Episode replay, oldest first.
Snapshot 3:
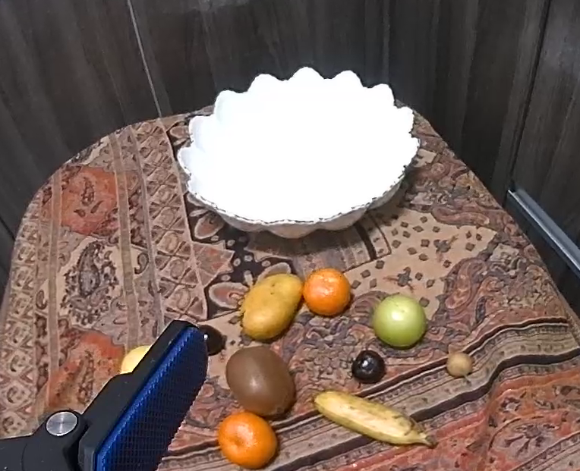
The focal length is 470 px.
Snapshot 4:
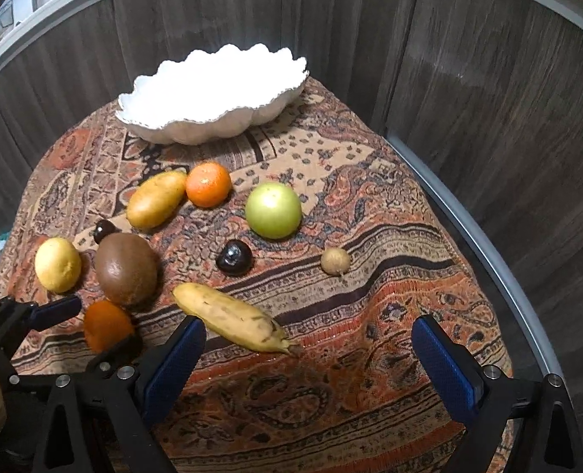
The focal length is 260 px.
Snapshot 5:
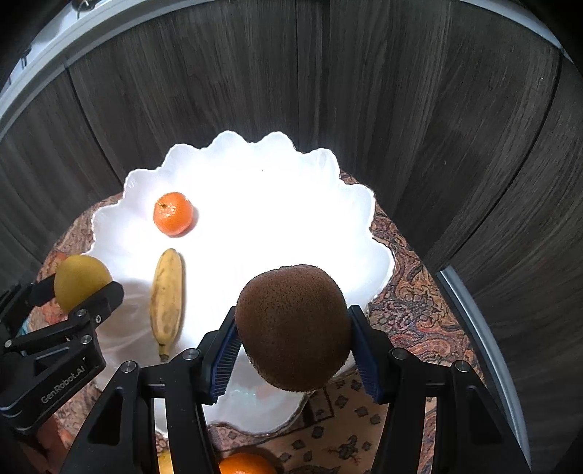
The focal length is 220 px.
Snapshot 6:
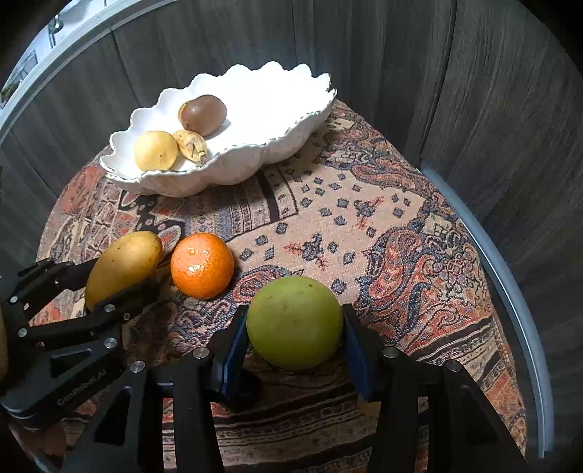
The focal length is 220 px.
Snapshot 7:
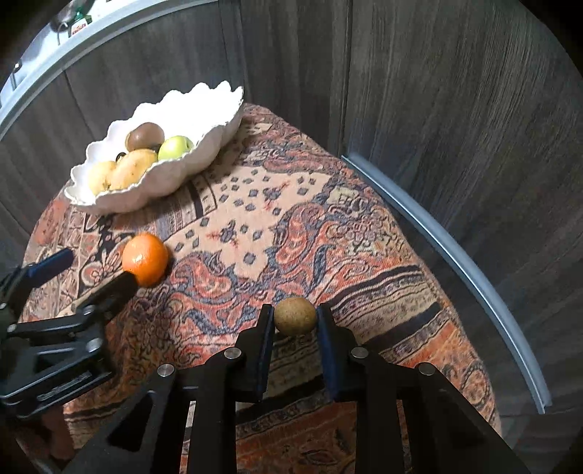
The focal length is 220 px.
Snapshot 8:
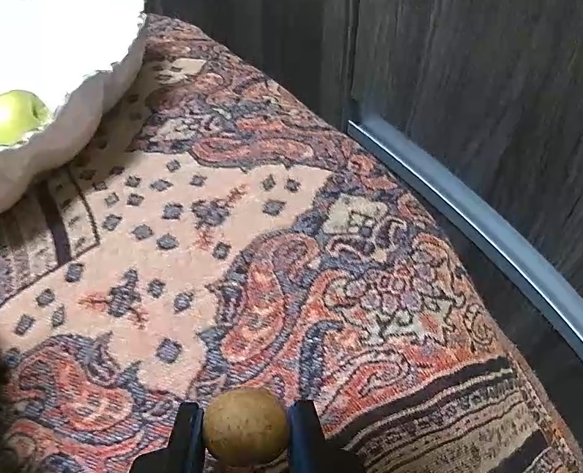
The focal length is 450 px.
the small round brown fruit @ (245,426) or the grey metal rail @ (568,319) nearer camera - The small round brown fruit.
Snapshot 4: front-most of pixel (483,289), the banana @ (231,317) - The banana @ (231,317).
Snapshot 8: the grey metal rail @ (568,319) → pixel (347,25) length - 0.26 meters.
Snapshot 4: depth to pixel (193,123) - 0.24 meters.
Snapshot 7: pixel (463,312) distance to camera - 0.25 meters.
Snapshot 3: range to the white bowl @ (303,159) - 0.60 meters.
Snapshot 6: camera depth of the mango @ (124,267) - 0.12 meters.
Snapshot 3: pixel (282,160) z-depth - 0.60 meters.
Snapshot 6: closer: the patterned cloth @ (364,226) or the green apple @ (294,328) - The green apple.
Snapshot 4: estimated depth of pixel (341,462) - 0.11 meters.
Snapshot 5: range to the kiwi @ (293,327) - 0.09 meters.
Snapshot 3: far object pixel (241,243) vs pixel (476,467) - Pixel (241,243).
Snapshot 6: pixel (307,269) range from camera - 0.16 meters.
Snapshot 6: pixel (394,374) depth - 0.06 meters.
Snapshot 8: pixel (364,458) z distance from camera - 0.13 meters.
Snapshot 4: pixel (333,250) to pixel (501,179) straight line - 0.24 meters.
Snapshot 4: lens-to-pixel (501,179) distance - 0.24 meters.
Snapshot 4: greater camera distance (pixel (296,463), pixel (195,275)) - Pixel (195,275).
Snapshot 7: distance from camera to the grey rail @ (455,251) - 0.24 meters.
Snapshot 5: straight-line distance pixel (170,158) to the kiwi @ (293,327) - 0.24 meters.
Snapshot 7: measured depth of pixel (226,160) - 0.25 meters.
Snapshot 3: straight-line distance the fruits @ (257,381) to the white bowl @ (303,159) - 0.32 meters.
